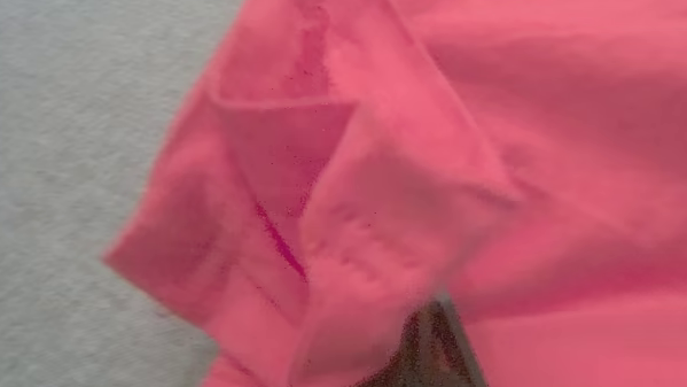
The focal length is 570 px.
Give the depth of the garment near (643, 175) relative to the camera. [centimetres] Answer in a sentence. Answer: From the lens, the garment near (643, 175) is about 10.1 cm away.
Hey, which is nearer the camera, the spot at (182, 244) or the spot at (80, 203)? Answer in a sentence. Answer: In this photo, of the spot at (182, 244) and the spot at (80, 203), the one closer to the camera is the spot at (182, 244).
I want to know how far the spot at (21, 382) is from the camera. [centimetres] Answer in a sentence. Answer: From the look of it, the spot at (21, 382) is 12.4 cm from the camera.
Please estimate how far the garment near (643, 175) lies from the spot at (657, 385). [centimetres] Answer in a sentence. Answer: distance from the garment near (643, 175) to the spot at (657, 385) is roughly 3.8 cm
Guess how far the spot at (24, 326) is from the lens. [centimetres] Answer in a sentence. Answer: The spot at (24, 326) appears at a camera distance of 13.3 cm.
